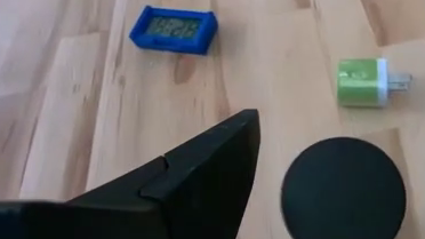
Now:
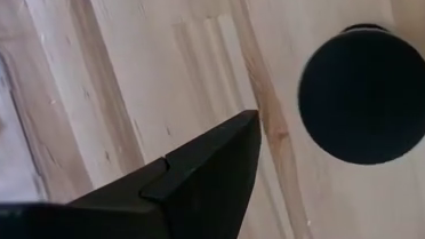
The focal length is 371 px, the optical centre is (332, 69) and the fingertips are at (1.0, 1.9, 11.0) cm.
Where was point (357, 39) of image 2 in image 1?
[338, 144]
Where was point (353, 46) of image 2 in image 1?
[334, 150]
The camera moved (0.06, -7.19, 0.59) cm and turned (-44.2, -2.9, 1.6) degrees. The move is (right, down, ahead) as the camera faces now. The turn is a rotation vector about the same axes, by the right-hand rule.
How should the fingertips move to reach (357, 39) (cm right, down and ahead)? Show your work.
In image 1: (338, 144)
Lens distortion: small
With the camera's turn undone = (338, 144) rotated by (44.2, 2.9, -1.6) degrees = (358, -171)
Shift in y = -171 - 39 = -210 px
Pixels from centre = -171 - 69 = -240 px
Depth = (focal length · move down - pixels from centre · move ahead) / shift = (371 · (-7.19) - (-240) · 0.59) / (-210) = (-2667.49 - (-141.6)) / (-210) = -2525.89 / (-210) = 12.0 cm
Right of the camera = (x - centre x) · depth / focal length = (357 - 332) · 12.0 / 371 = 0.8 cm
Down from the camera = (y - centre y) · depth / focal length = (39 - 69) · 12.0 / 371 = -1.0 cm
Offset = (right, down, depth) - fingertips = (0.8, -1.0, 12.0) - (1.0, 1.9, 11.0) = (-0.2, -2.9, 1.0) cm
Is that point where the fingertips would close? no
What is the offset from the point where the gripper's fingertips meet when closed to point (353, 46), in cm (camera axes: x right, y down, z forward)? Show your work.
In image 1: (334, 150)
Lens distortion: small
With the camera's turn undone = (334, 150) rotated by (44.2, 2.9, -1.6) degrees = (354, -162)
Shift in y = -162 - 46 = -208 px
Pixels from centre = -162 - 69 = -231 px
Depth = (focal length · move down - pixels from centre · move ahead) / shift = (371 · (-7.19) - (-231) · 0.59) / (-208) = (-2667.49 - (-136.29)) / (-208) = -2531.2 / (-208) = 12.2 cm
Right of the camera = (x - centre x) · depth / focal length = (353 - 332) · 12.2 / 371 = 0.7 cm
Down from the camera = (y - centre y) · depth / focal length = (46 - 69) · 12.2 / 371 = -0.8 cm
Offset = (right, down, depth) - fingertips = (0.7, -0.8, 12.2) - (1.0, 1.9, 11.0) = (-0.3, -2.7, 1.2) cm
Is that point where the fingertips would close? no
